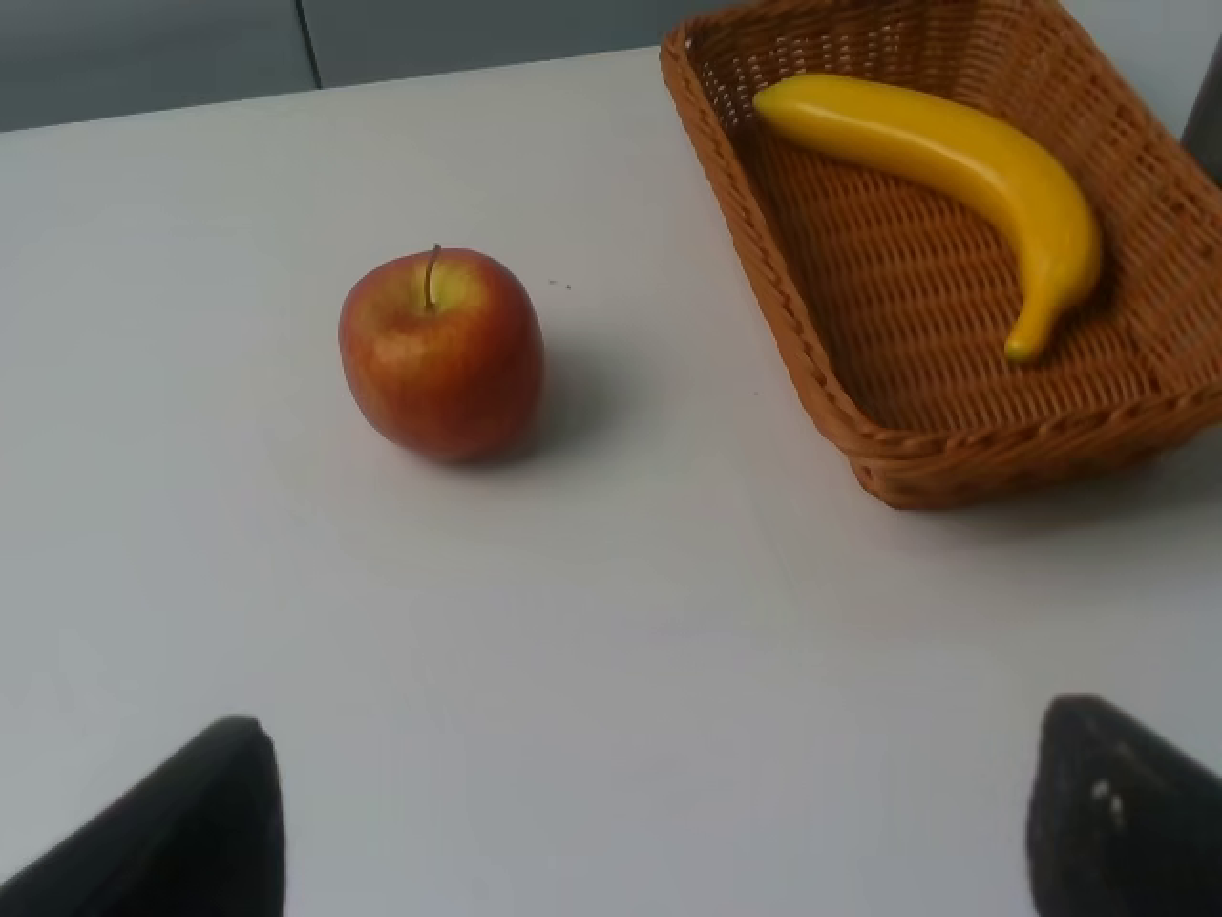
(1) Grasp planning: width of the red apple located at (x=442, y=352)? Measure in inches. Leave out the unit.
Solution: 2.9
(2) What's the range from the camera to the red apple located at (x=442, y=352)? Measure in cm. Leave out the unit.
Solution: 41.3
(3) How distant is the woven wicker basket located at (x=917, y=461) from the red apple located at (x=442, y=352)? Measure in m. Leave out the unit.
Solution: 0.169
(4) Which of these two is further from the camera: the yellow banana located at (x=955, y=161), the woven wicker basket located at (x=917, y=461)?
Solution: yellow banana
